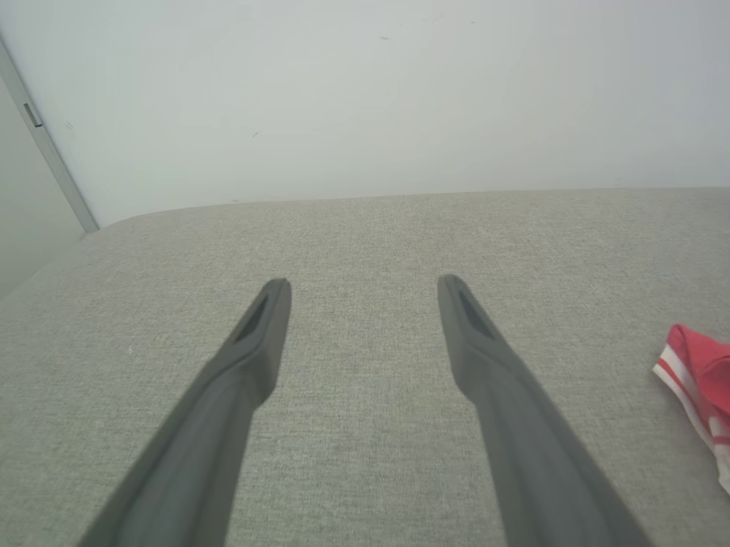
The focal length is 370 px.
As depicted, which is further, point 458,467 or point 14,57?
point 14,57

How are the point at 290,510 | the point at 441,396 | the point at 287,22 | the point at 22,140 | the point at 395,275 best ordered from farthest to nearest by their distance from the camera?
the point at 22,140, the point at 287,22, the point at 395,275, the point at 441,396, the point at 290,510

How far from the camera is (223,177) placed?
2.112ft

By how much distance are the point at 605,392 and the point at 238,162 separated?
603mm

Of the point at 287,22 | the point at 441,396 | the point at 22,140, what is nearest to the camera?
the point at 441,396

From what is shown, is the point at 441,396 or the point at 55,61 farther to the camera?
the point at 55,61

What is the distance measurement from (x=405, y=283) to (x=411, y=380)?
0.290 feet

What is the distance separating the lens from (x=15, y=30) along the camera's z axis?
0.524 metres

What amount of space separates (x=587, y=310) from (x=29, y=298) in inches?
18.39

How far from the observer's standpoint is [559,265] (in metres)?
0.288

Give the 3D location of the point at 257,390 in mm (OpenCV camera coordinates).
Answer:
(-23, 26, 83)

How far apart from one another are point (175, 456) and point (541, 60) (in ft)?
1.996

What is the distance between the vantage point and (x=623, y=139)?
0.543 m

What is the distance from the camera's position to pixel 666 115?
516 mm

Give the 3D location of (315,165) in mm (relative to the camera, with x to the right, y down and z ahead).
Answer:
(-82, -178, 615)

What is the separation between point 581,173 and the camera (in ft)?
1.903

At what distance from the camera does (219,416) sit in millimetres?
69

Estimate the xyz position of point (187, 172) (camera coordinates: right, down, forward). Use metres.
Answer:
(-0.305, -0.175, 0.645)

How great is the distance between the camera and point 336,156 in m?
0.604

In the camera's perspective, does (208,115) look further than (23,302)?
Yes

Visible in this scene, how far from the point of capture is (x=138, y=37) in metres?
0.522

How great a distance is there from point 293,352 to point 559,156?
0.535m

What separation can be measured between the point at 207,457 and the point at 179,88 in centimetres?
64.1
